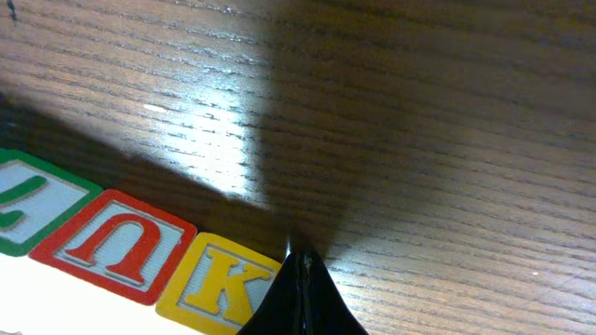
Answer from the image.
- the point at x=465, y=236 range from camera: 3.4 inches
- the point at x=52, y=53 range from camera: 2.9 inches
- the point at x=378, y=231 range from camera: 3.5 inches
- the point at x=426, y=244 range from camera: 3.5 inches
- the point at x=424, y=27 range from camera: 2.5 inches
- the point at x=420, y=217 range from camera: 3.3 inches
